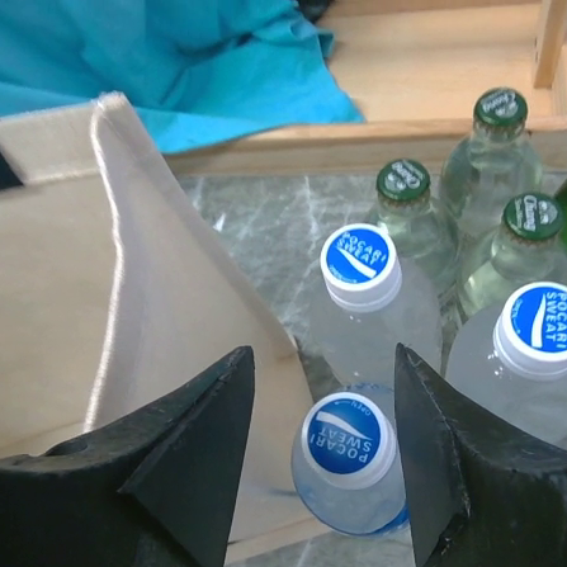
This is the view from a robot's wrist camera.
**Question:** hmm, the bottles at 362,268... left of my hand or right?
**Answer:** I'd say right.

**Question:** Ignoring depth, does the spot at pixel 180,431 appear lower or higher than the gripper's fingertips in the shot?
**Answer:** The spot at pixel 180,431 is lower in the shot.

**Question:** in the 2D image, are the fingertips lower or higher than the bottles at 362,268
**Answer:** The fingertips are lower in the 2D image.

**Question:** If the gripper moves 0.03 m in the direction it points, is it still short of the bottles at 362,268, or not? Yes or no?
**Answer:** yes

